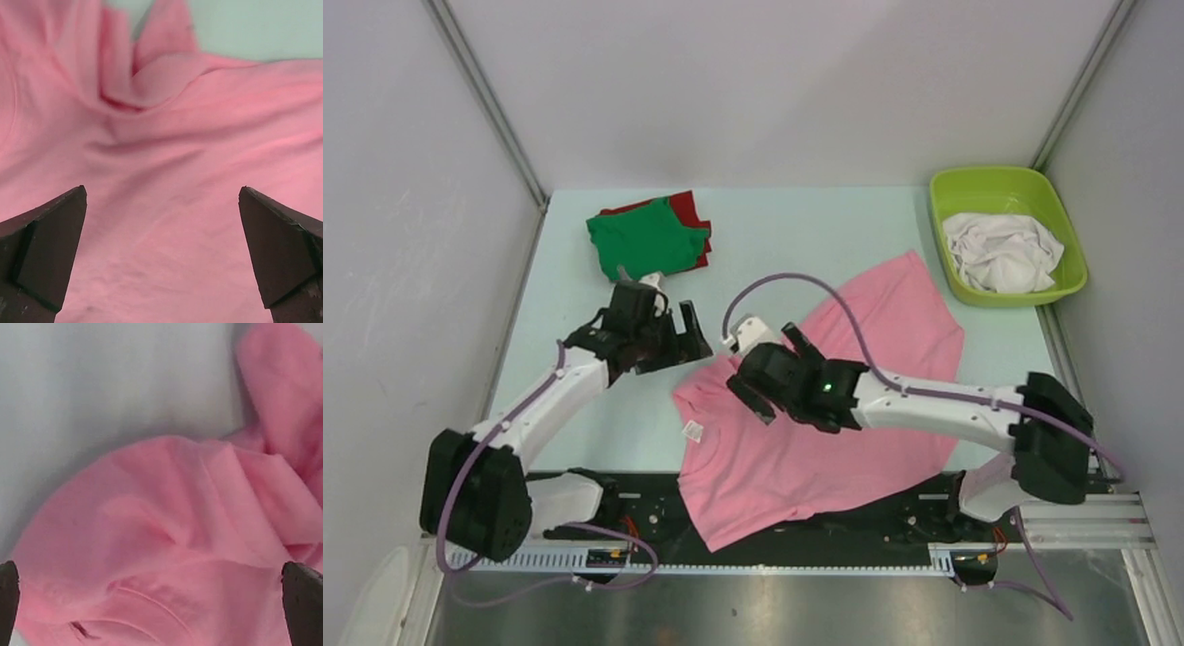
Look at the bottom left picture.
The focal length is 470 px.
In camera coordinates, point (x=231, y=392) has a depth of 25 cm.
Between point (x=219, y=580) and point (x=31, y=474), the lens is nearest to point (x=31, y=474).
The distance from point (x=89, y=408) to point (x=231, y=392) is 8 cm.
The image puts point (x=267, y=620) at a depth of 29 cm.
